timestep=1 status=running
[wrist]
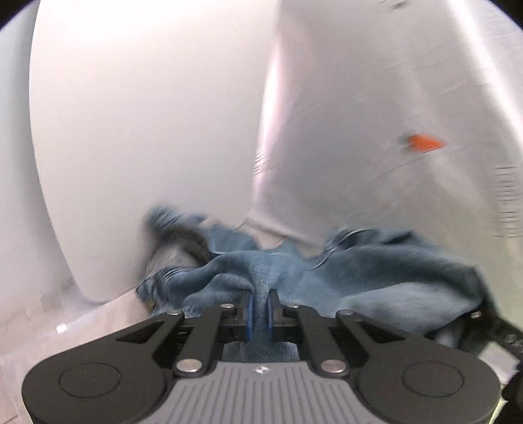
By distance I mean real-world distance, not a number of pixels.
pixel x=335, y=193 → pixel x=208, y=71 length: 27cm
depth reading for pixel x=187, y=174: 34cm
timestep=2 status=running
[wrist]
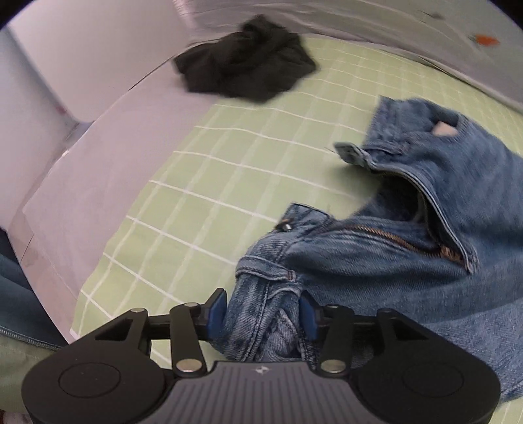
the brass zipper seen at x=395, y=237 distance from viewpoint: 14cm
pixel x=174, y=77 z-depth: 38cm
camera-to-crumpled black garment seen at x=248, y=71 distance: 27cm
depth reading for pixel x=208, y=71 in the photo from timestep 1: 26cm
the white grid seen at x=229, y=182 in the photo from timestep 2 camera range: 23cm
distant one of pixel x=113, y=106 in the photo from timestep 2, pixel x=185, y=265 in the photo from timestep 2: pixel x=113, y=106 in the photo from timestep 2
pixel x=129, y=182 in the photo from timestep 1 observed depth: 28cm
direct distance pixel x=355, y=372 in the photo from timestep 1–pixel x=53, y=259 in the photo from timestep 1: 42cm
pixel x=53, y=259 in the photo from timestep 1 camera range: 29cm
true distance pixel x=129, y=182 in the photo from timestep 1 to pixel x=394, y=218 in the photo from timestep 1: 37cm
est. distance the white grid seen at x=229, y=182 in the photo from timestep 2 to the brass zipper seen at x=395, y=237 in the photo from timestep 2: 16cm
